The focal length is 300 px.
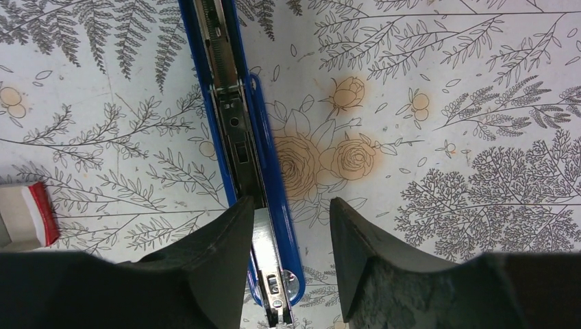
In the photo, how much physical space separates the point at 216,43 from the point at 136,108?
0.208ft

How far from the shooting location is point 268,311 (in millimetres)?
172

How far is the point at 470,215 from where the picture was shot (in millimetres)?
201

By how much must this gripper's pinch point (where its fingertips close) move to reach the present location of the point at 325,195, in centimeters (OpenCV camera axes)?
(2.1, -0.1, 3.8)

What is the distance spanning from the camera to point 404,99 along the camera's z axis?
0.575 feet

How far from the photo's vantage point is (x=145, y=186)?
176mm

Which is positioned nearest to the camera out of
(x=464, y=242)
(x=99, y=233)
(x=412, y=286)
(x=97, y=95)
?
(x=412, y=286)

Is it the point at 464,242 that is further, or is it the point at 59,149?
the point at 464,242

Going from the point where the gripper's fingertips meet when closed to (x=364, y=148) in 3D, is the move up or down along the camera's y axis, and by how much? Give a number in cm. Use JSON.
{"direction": "up", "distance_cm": 3.0}

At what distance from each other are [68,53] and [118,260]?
124mm

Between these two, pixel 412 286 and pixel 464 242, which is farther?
pixel 464 242

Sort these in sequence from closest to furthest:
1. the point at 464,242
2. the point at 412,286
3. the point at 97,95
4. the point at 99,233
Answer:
the point at 412,286
the point at 97,95
the point at 99,233
the point at 464,242

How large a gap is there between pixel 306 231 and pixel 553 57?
0.602 ft

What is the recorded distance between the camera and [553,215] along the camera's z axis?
0.207 m

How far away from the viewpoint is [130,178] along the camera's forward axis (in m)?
0.174

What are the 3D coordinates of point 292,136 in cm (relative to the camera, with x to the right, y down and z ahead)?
(-0.1, -1.9, 17.5)

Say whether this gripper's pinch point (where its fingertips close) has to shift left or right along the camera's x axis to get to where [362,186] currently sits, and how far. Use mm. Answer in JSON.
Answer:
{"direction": "right", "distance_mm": 45}

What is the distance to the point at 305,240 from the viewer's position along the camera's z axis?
195 mm

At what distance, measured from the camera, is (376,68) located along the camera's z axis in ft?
0.554

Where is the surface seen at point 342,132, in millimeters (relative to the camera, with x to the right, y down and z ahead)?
(30, -21, 177)

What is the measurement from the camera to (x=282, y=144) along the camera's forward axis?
17.6 cm

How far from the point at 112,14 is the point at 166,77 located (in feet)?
0.128

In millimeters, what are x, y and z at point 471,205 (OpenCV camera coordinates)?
(121, 26, 199)

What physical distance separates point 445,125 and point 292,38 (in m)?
0.106

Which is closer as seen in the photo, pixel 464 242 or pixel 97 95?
pixel 97 95

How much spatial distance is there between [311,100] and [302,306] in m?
0.142

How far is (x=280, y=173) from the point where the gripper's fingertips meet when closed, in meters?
0.032
